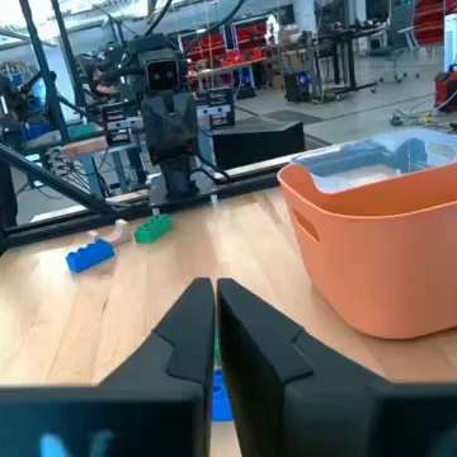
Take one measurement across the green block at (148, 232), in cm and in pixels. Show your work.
Real span ≈ 6.9 cm
Edge pixels: (136, 241), (170, 217)
Apparent span = sqrt((170 - 136)^2 + (241 - 217)^2) = 42 px
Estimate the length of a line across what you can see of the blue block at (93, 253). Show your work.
Real span ≈ 6.9 cm
Edge pixels: (68, 265), (112, 245)
Apparent span = sqrt((112 - 68)^2 + (265 - 245)^2) = 48 px
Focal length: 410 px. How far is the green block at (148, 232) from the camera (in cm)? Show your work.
Depth = focal length * real span / apparent span = 410 * 6.9 / 42 = 67.4 cm
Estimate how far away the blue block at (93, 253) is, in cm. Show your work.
Depth = focal length * real span / apparent span = 410 * 6.9 / 48 = 58.9 cm
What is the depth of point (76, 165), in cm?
205.6
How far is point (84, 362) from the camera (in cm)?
38.7
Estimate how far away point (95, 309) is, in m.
0.477
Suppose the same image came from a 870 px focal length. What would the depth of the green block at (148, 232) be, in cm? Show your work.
Depth = focal length * real span / apparent span = 870 * 6.9 / 42 = 142.9 cm
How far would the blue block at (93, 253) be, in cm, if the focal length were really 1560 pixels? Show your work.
Depth = focal length * real span / apparent span = 1560 * 6.9 / 48 = 224.2 cm
